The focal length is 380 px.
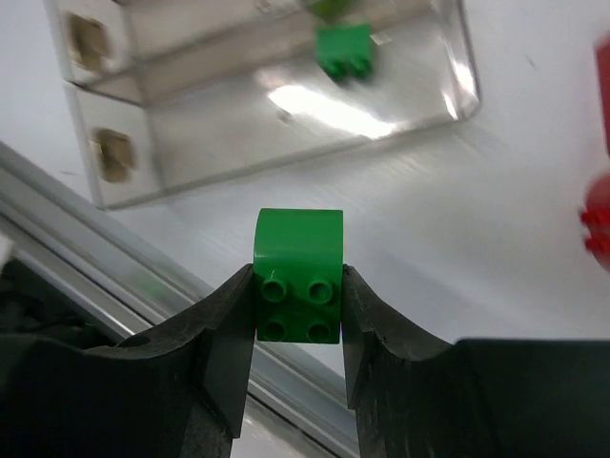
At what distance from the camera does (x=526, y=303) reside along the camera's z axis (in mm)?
232

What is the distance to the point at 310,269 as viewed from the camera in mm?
127

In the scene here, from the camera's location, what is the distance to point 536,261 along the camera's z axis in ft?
0.750

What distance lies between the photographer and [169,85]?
0.280 meters

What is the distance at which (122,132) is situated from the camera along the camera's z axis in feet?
0.862

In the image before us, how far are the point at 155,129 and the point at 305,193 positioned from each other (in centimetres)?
12.9

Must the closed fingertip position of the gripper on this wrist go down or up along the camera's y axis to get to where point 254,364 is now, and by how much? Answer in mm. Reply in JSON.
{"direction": "down", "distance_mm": 88}

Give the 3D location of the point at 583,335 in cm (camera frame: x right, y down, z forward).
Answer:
(16.5, 6.7, 22.6)

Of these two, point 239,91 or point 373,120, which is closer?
point 373,120

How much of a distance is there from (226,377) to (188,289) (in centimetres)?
21.8

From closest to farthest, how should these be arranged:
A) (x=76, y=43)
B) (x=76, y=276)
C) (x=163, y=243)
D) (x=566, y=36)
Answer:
(x=566, y=36) < (x=76, y=43) < (x=163, y=243) < (x=76, y=276)

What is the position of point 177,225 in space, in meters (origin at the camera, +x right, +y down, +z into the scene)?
(-0.106, 0.000, 0.291)

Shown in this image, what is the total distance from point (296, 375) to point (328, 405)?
1.26 inches

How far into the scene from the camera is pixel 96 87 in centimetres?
24.6

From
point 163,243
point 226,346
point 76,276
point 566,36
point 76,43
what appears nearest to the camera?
point 226,346

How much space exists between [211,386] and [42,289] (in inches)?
12.57

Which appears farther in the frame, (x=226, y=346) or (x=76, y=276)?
(x=76, y=276)

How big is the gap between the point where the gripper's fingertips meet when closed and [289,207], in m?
0.122

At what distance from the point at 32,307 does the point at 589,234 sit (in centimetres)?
42.6

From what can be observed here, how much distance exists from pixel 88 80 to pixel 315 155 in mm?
155

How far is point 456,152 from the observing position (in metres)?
0.234

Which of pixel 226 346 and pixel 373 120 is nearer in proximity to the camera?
pixel 226 346

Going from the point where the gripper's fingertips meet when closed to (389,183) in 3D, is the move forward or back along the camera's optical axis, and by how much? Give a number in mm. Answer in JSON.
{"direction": "forward", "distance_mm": 98}

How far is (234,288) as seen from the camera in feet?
0.376

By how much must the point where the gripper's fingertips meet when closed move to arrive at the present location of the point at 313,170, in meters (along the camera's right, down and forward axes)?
(0.006, -0.058, 0.110)

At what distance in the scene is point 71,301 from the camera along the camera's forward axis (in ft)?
1.037

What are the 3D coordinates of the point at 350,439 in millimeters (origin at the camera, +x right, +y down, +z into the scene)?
(27, 158, 276)
